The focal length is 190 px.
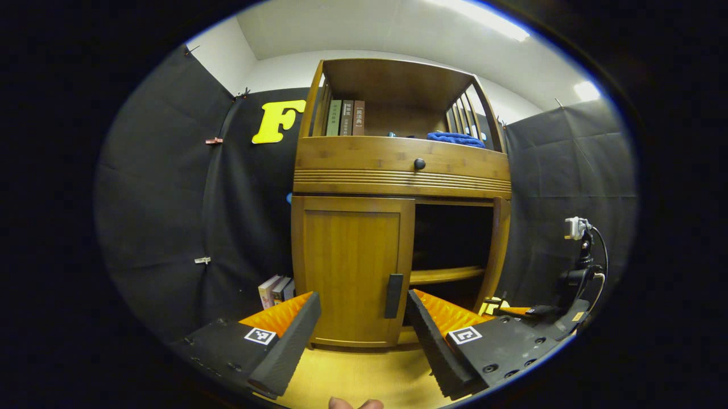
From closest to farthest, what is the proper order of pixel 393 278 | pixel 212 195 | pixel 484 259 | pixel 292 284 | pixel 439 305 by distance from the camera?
pixel 439 305, pixel 393 278, pixel 484 259, pixel 292 284, pixel 212 195

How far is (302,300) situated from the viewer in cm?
12.7

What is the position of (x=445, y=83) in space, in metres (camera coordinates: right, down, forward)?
(0.347, -0.591, 0.536)

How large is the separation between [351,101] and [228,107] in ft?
2.713

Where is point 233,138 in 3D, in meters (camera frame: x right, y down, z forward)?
(-0.733, -0.436, 0.770)

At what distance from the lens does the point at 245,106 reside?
78.9cm

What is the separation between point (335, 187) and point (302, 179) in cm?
8.3

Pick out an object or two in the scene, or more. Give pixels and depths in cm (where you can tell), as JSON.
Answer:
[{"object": "pale wooden floor", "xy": [364, 375]}, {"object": "dark vertical handle", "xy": [393, 295], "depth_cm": 36.7}, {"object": "tall wooden shoe cabinet", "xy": [398, 187], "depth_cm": 39.0}]

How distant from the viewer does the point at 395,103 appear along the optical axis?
0.780m

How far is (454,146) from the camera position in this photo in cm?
39.0

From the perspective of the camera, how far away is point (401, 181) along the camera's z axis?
39.1cm

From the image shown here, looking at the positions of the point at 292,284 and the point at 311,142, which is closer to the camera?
the point at 311,142

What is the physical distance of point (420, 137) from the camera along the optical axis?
0.809 metres

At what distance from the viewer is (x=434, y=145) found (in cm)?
39.5

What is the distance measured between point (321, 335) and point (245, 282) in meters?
0.661

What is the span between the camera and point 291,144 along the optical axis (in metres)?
0.833

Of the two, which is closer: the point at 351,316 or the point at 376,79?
the point at 351,316

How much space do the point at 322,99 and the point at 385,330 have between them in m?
0.890
